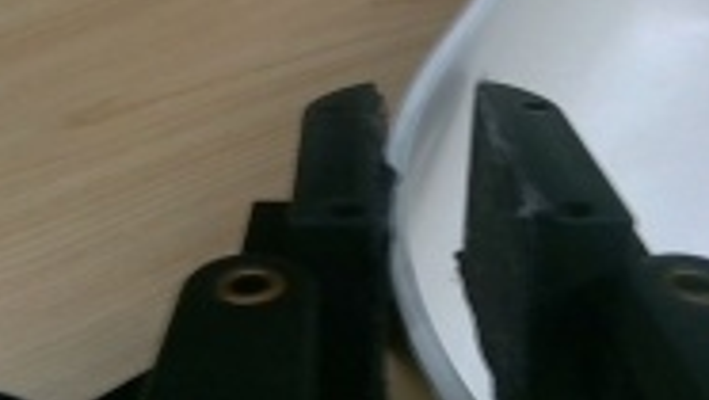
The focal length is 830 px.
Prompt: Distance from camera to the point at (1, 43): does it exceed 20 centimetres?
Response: yes

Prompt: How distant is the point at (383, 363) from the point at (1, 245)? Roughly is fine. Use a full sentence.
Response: The distance from the point at (1, 245) to the point at (383, 363) is 19 centimetres.

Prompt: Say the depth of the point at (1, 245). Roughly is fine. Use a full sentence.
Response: From where the picture was taken, the point at (1, 245) is about 24 centimetres away.

